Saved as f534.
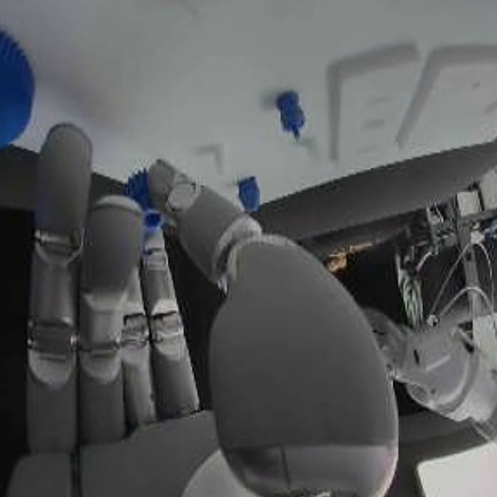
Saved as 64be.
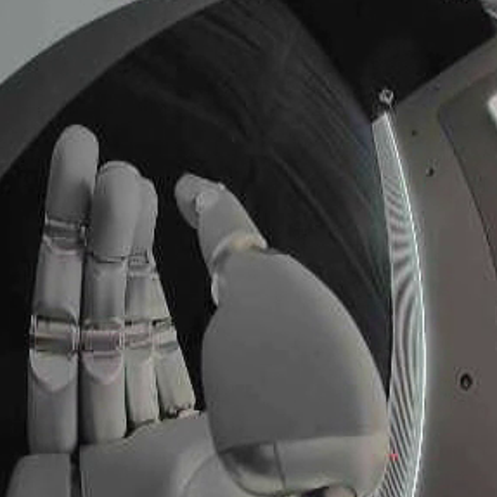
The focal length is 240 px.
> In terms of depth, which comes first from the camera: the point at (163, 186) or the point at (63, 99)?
the point at (63, 99)
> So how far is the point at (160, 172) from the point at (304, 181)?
~63.9 cm
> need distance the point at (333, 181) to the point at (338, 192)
~5.6 cm
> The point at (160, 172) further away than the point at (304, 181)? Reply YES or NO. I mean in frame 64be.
NO
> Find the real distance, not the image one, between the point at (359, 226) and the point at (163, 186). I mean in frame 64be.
~108.8 cm
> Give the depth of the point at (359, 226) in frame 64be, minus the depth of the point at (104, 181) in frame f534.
109.6 cm
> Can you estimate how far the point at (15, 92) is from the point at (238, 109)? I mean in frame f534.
~11.3 cm
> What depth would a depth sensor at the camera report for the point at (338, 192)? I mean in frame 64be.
~119.0 cm
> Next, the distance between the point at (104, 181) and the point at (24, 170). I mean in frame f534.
~6.3 cm
